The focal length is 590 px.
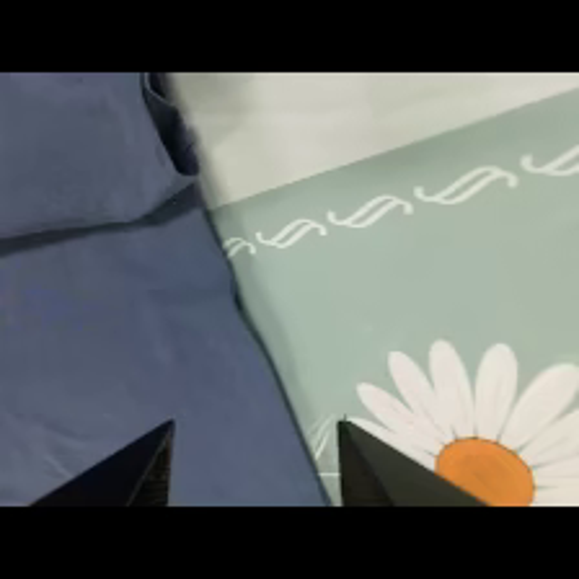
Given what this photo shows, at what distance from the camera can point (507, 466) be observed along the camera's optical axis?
242mm

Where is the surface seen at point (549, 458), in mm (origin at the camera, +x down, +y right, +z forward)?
(54, 116, 232)

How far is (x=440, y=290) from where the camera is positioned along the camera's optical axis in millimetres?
226

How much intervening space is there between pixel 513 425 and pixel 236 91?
0.17 meters

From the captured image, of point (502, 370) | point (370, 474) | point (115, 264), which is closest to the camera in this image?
point (370, 474)

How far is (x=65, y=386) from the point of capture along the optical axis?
14.68 inches

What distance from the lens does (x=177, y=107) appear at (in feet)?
0.82

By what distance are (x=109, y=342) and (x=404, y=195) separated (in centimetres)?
19.7

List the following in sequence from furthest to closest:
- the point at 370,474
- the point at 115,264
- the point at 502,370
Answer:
the point at 115,264
the point at 502,370
the point at 370,474

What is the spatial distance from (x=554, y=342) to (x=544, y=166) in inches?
2.48

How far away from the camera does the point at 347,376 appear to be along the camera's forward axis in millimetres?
266

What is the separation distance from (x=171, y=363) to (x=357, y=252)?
131 millimetres

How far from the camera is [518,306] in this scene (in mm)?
213

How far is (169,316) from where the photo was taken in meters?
0.31

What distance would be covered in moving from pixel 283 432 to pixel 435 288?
115 mm

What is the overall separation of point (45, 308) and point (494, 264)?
0.836ft

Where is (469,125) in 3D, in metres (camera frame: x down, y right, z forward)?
(-0.065, 0.072, 0.197)

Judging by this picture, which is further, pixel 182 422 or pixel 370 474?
pixel 182 422

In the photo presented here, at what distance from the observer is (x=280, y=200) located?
0.807 feet

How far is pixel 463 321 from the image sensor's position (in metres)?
0.23

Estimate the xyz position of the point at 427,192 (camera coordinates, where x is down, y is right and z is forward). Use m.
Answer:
(-0.046, 0.063, 0.213)

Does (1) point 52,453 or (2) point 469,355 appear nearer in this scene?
(2) point 469,355

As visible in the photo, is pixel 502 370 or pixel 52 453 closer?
pixel 502 370
